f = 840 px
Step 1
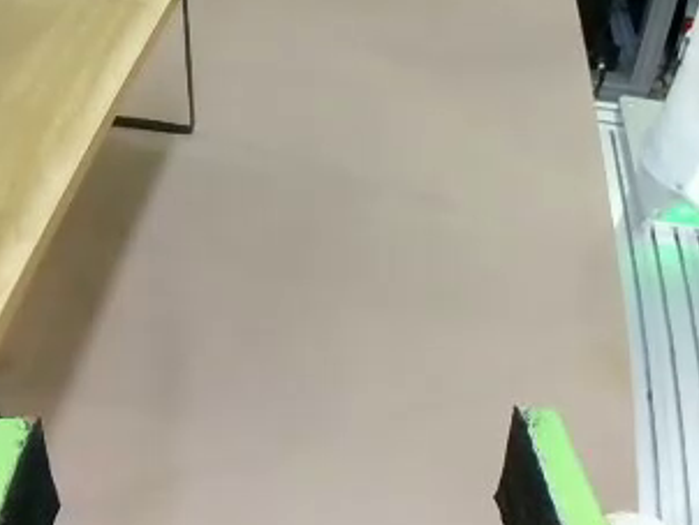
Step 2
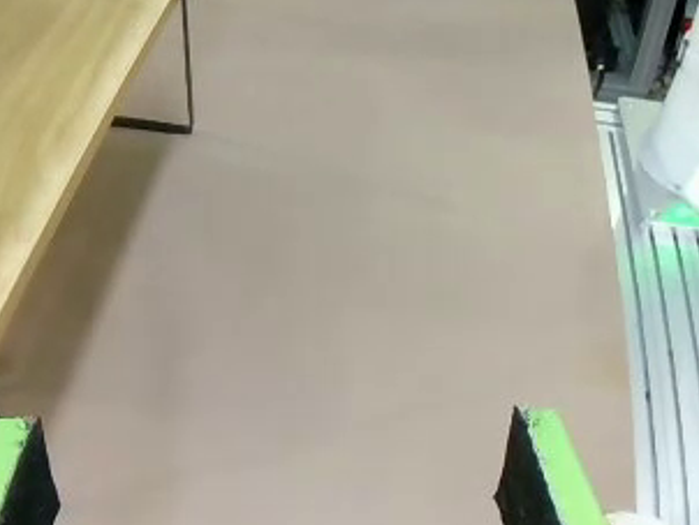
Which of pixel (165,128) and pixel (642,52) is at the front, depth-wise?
Pixel (165,128).
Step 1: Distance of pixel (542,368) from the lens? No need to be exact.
0.62 meters.
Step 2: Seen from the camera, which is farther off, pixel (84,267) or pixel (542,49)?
Pixel (542,49).
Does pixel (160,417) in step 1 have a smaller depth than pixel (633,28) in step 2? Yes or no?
Yes.
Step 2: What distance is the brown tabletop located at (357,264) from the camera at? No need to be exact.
0.68 meters.
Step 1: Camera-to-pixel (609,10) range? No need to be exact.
2.45 meters.
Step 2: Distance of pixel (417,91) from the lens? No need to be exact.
0.84 meters.
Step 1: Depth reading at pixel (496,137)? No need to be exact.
0.80 meters.
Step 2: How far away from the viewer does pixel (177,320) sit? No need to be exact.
0.63 meters.
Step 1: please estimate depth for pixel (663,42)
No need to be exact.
2.10 meters.
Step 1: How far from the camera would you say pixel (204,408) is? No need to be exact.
0.58 meters.
